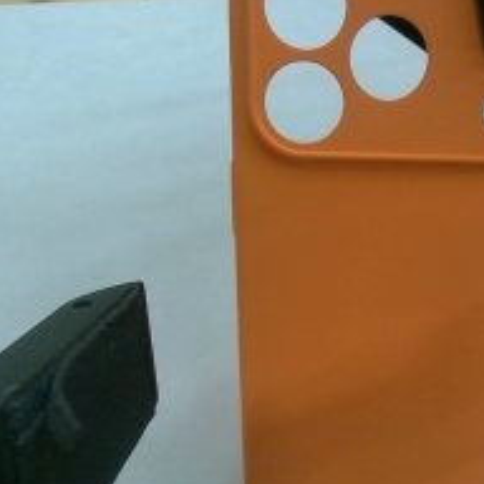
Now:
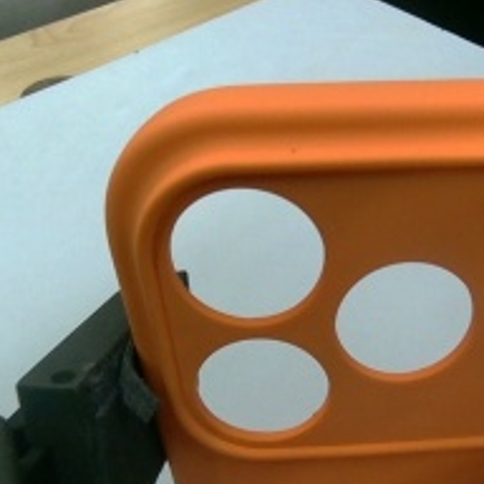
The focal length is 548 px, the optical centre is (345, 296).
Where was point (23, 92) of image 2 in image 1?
[21, 5]
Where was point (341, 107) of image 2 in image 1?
out of view
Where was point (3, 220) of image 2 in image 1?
out of view
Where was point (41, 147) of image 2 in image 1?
[32, 49]
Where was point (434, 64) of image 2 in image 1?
hidden
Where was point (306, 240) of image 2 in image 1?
hidden
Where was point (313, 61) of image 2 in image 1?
hidden
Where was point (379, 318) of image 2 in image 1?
hidden
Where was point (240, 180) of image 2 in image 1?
out of view
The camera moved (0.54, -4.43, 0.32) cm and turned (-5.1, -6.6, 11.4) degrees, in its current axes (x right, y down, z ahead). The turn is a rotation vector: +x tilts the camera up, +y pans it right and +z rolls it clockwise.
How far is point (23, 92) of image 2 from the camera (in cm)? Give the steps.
Same point in image 1: (21, 5)
Lens distortion: small
Without the rotation = (21, 5) rotated by (5.1, 6.6, -11.4) degrees = (35, 25)
Parallax in y = 25 − 92 = -67 px
Pixels from centre = 25 − 296 = -271 px
Depth = (focal length × move down − pixels from centre × move ahead) ÷ parallax = (548 × (-4.43) − (-271) × 0.32) ÷ (-67) = (-2427.64 − (-86.72)) ÷ (-67) = -2340.92 ÷ (-67) = 34.9 cm
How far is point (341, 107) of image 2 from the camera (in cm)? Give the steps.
Same point in image 1: out of view, so can't triangulate
Depth ≈ 5.0 cm
